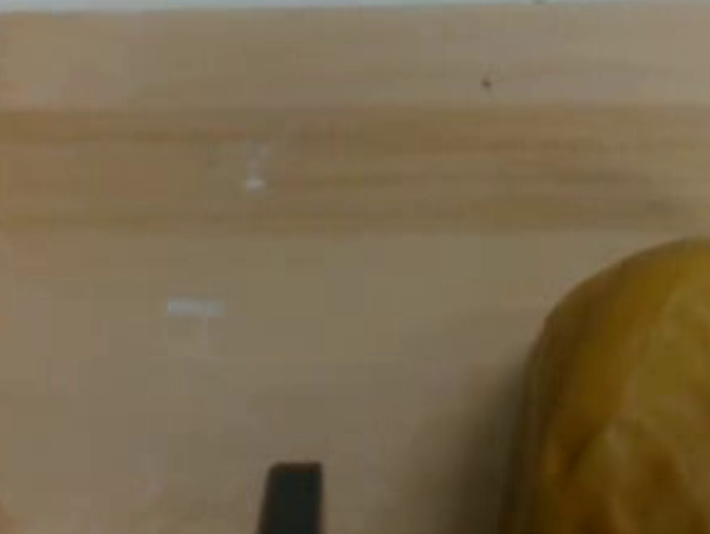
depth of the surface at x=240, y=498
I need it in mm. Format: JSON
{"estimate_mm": 256}
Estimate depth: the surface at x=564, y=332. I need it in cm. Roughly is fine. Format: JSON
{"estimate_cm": 23}
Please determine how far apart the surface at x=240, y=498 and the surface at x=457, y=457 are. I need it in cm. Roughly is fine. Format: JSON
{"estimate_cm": 4}
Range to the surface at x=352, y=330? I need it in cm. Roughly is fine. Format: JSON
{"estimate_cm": 26}
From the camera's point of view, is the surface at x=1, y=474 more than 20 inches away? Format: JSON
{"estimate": false}
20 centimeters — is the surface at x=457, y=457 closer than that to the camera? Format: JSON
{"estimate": false}
